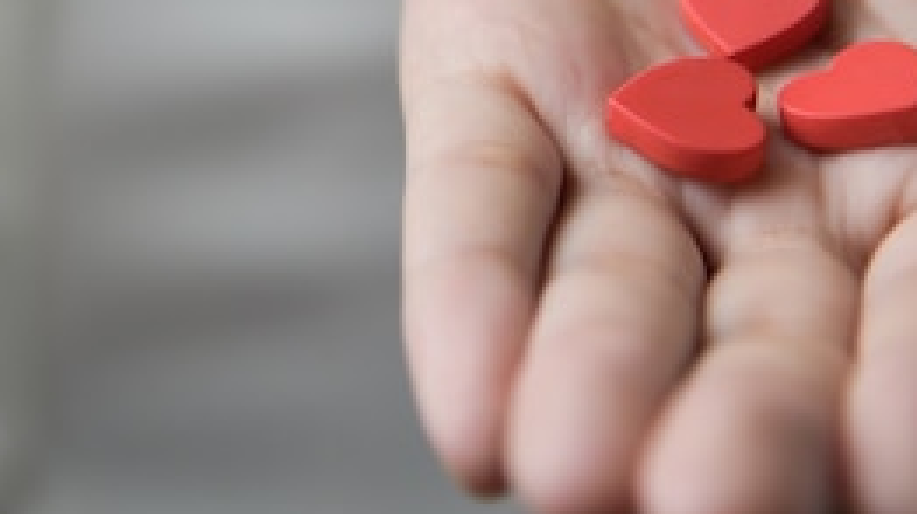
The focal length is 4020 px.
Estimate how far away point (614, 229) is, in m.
0.458
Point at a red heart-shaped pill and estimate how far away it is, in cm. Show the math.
Pixel: (691, 120)
Edge pixels: (610, 99), (764, 138)
Span in pixels = √((764 − 610)² + (138 − 99)²) = 159 px
True span ≈ 1.9 cm
Distance from the camera = focal length × true span / span in pixels = 4020 × 1.9 / 159 = 48.0 cm
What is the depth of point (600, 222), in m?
0.460
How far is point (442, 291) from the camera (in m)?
0.440
